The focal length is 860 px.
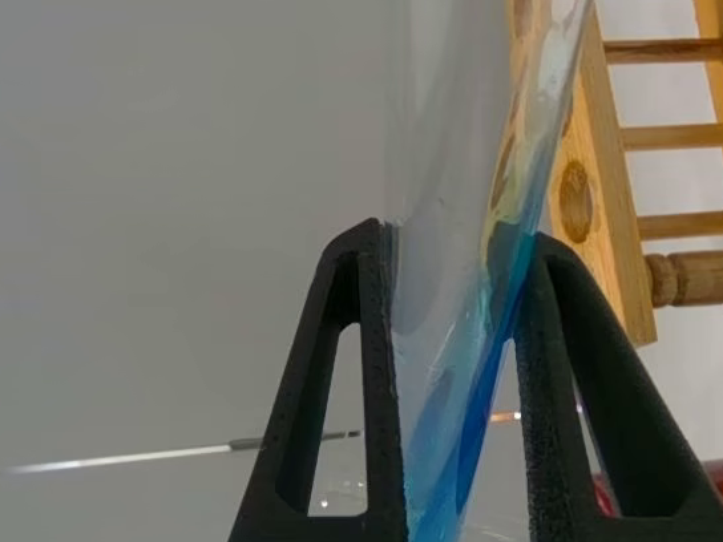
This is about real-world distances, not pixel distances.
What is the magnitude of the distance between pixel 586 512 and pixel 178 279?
0.373m

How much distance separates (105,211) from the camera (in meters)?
0.436

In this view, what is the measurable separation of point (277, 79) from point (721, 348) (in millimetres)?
261

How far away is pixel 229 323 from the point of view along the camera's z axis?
1.425 ft

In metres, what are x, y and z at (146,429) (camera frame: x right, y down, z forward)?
(-0.105, 0.078, 0.421)

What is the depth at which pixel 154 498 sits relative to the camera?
41.5 centimetres

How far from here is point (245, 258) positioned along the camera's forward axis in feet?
1.448

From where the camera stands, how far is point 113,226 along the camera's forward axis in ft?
1.428

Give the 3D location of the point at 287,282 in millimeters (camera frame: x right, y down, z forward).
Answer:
(-38, 6, 441)

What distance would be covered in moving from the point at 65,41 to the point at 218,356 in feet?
0.594

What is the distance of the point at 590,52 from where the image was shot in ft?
0.739

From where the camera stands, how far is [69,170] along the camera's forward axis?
0.436m

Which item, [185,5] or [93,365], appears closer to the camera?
[93,365]

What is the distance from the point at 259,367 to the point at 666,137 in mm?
236

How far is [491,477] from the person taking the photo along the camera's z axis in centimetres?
43.0

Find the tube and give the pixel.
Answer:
(481, 210)

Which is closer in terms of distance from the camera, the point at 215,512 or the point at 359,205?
the point at 215,512
